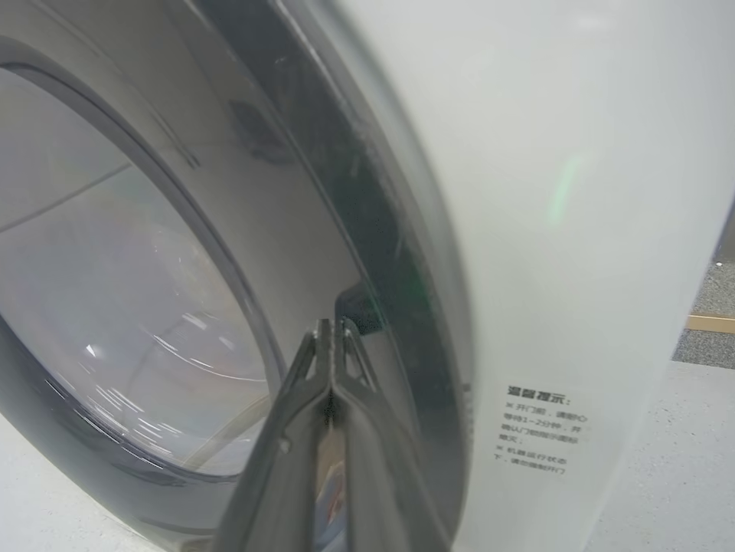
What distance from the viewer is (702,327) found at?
2.511ft

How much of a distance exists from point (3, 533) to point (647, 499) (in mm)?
1083

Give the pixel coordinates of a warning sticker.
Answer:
(537,434)

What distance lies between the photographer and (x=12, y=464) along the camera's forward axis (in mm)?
719

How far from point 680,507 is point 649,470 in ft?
0.20

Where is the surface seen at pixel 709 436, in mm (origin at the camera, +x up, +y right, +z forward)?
(-273, 580, 664)

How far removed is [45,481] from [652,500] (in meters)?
1.09

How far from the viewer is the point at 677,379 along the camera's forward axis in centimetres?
77.7

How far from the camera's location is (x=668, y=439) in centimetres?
66.5

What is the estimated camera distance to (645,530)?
542mm

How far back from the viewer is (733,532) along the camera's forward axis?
528 millimetres

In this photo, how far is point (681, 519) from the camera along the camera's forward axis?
0.55 m

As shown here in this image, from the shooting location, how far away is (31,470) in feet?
2.31

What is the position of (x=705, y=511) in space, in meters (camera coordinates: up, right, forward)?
(-0.340, 0.488, 0.557)
